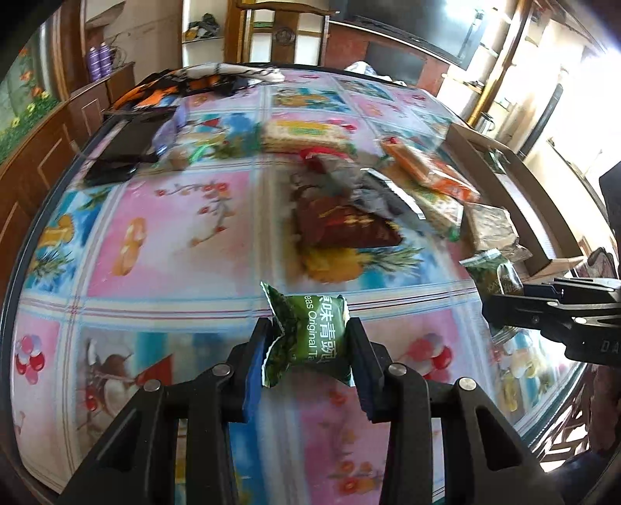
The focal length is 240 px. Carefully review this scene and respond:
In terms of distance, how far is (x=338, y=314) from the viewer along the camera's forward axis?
0.350ft

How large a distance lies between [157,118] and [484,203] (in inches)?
18.76

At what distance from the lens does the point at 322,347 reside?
0.321 ft

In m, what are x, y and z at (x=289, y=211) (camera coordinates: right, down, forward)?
(-0.016, -0.039, 0.185)

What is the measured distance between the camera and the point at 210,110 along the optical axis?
27.7 centimetres

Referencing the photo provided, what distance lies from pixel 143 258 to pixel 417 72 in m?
2.129

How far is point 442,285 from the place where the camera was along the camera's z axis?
17.2cm

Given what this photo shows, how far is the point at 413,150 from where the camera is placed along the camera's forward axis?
7.89 inches

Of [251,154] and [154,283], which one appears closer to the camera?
[154,283]

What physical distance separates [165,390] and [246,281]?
0.300 feet

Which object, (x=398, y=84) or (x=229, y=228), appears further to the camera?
(x=398, y=84)

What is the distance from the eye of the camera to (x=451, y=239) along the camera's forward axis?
193 millimetres

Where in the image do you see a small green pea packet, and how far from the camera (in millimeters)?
(314, 346), 97 millimeters

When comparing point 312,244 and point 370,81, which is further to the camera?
point 370,81

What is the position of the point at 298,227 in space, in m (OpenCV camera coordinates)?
(-0.008, -0.026, 0.178)

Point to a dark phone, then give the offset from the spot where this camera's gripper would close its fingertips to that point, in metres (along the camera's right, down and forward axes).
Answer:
[120,155], offset (-0.200, -0.147, 0.045)

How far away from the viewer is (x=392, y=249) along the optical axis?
0.183 metres

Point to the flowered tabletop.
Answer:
(175, 218)

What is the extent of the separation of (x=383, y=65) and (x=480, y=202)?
5.572ft

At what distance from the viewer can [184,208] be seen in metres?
0.173
